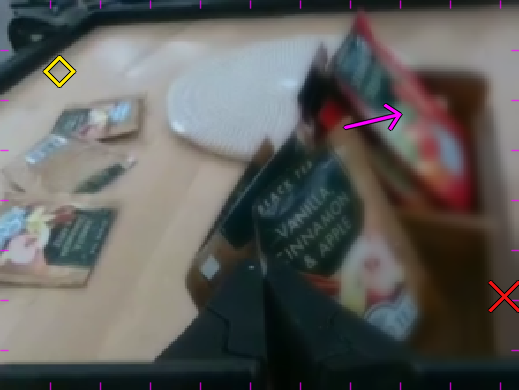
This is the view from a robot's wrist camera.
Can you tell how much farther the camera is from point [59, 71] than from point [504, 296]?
approximately 29.9 cm
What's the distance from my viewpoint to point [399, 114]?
approximately 16.0 cm
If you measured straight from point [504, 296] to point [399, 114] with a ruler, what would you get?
approximately 7.0 cm
